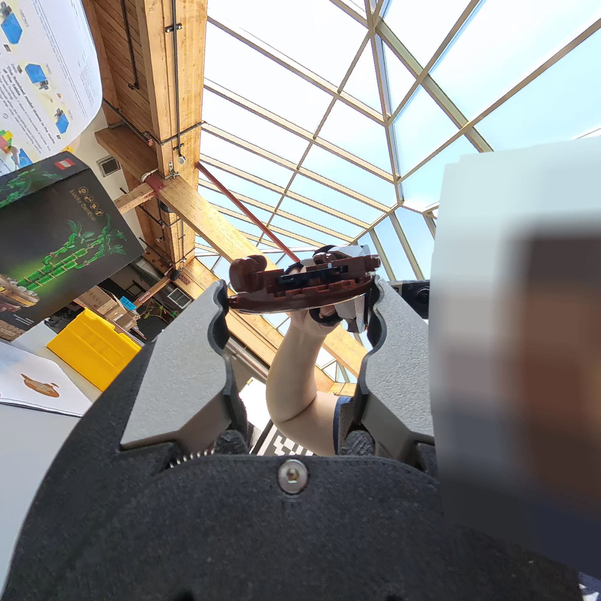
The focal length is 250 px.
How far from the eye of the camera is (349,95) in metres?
3.872

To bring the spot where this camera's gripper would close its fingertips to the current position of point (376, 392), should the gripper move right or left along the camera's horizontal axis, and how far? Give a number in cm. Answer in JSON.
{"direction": "right", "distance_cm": 2.2}

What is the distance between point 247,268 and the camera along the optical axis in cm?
10.3

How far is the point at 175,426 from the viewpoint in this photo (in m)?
0.063

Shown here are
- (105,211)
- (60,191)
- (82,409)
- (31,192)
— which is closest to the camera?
(31,192)

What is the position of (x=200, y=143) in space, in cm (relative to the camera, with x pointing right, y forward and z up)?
(-196.9, 497.9, 310.0)

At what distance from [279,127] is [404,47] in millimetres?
2171

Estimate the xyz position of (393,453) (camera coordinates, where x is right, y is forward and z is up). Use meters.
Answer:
(0.024, 0.066, -0.040)

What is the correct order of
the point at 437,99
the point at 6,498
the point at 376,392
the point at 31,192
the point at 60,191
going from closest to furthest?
the point at 376,392 → the point at 6,498 → the point at 31,192 → the point at 60,191 → the point at 437,99

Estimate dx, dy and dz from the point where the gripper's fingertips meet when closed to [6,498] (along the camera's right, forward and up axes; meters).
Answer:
(-0.209, 0.027, -0.155)

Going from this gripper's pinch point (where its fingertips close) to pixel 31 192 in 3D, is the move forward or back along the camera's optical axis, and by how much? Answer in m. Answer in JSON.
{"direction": "forward", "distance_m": 0.186}

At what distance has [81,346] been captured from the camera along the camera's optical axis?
54.9 cm

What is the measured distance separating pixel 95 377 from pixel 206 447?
64.7cm

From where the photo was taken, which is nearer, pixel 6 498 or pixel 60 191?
pixel 6 498

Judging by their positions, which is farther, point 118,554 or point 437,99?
point 437,99

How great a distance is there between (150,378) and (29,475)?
0.855 feet

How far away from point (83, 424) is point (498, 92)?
4.124m

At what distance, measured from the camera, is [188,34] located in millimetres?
3059

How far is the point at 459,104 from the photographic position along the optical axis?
10.238ft

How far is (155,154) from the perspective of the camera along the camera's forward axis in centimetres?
475.1

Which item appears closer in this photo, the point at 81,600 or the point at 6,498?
the point at 81,600

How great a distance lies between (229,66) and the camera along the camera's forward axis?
12.251 ft

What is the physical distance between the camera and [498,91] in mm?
2717

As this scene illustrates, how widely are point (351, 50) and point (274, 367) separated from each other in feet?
14.875

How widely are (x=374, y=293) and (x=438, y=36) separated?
4133 mm

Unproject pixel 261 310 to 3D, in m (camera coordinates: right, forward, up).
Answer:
(-0.018, 0.115, -0.004)

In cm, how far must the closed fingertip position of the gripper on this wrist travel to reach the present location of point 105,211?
44.8
